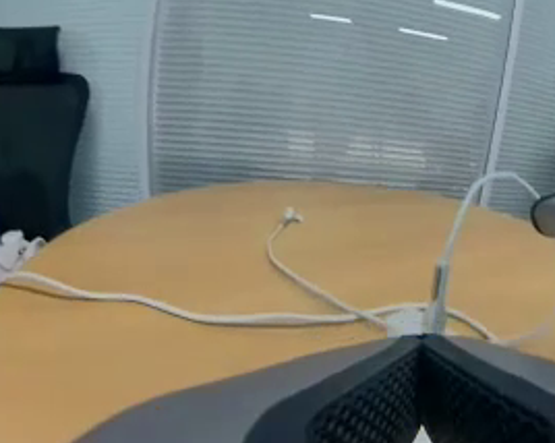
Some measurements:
Operator: Give me the depth of the surface at (x=390, y=152). Use inches. Format: JSON
Robot: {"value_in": 33.8}
Operator: Could you estimate how much farther the surface at (x=390, y=145) is from the camera than the surface at (x=237, y=241)? Use inches. Format: JSON
Robot: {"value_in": 12.5}
Operator: Depth reading at the surface at (x=257, y=307)? Use inches. Format: JSON
Robot: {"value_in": 14.5}
Operator: How far off is the surface at (x=177, y=224) from whoever took this picture? Use inches. Format: JSON
Robot: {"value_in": 23.5}
Operator: How far is the surface at (x=425, y=30) from where the picture was taken? Use inches. Format: JSON
Robot: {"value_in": 27.8}
Operator: What's the distance between the surface at (x=390, y=152) and the surface at (x=425, y=30)? Use inches. Format: JSON
Robot: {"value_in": 14.8}
